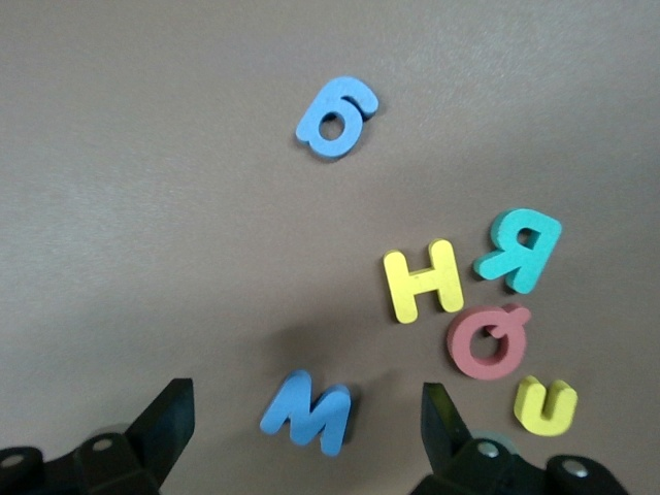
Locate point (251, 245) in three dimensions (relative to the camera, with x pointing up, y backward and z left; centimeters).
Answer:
(0.3, -17.6, 3.6)

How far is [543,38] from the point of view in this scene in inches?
6.44

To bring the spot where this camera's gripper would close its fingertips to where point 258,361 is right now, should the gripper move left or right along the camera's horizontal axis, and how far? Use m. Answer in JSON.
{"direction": "left", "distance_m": 0.024}

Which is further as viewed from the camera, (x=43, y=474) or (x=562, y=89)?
(x=562, y=89)

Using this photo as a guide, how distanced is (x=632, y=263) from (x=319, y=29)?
170mm

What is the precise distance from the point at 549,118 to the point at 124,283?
0.651ft

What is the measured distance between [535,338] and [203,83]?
0.605ft

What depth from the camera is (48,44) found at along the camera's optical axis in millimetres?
164

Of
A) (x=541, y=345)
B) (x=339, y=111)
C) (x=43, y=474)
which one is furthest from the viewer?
(x=541, y=345)

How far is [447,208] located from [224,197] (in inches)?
3.81

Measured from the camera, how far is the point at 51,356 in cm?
18.3

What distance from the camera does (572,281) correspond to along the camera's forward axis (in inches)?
6.99

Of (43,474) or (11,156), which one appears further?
(11,156)

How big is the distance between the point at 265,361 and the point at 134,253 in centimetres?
7.6

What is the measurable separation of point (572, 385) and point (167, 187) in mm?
205

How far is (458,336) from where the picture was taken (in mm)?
174

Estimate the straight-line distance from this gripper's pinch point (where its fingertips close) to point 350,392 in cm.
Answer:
2.8

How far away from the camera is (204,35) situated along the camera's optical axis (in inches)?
6.45

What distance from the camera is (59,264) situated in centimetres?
17.7

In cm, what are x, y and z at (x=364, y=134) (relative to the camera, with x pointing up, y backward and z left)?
(5.0, -16.9, -1.3)

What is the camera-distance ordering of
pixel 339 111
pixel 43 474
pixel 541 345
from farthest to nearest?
pixel 541 345 > pixel 339 111 > pixel 43 474

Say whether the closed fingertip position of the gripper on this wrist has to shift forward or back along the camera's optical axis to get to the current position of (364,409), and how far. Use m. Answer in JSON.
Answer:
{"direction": "forward", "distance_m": 0.022}

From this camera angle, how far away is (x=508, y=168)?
171 mm

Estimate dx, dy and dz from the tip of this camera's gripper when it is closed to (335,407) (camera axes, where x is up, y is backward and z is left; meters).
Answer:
(-0.008, -0.015, -0.011)

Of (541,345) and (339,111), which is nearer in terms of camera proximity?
(339,111)

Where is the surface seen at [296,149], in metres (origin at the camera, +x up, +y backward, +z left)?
(0.044, -0.170, 0.016)

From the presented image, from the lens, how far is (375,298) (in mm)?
179
